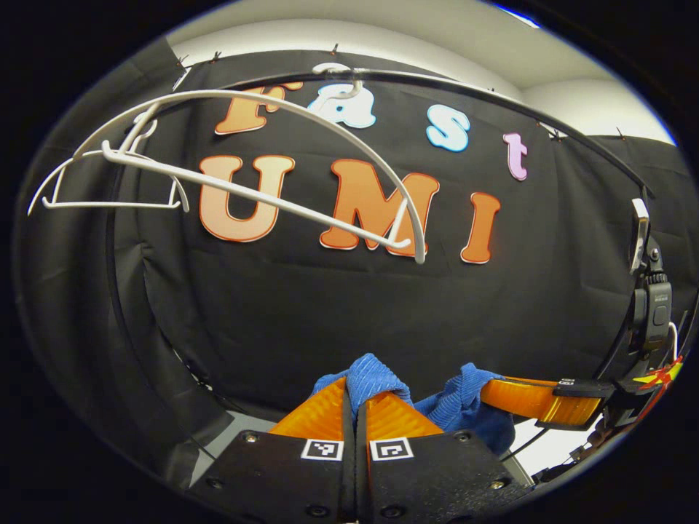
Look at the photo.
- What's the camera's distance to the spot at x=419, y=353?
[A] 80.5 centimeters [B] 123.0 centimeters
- A
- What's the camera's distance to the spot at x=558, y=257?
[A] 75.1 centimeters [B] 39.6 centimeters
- A
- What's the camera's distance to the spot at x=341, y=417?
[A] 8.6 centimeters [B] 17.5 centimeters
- A
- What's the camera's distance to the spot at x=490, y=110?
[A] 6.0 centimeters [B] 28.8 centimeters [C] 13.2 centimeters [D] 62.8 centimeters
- D
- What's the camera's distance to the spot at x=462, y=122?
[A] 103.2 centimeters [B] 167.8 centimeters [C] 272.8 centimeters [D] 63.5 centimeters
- D
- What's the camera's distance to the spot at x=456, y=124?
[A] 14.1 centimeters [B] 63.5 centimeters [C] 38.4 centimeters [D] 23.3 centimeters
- B
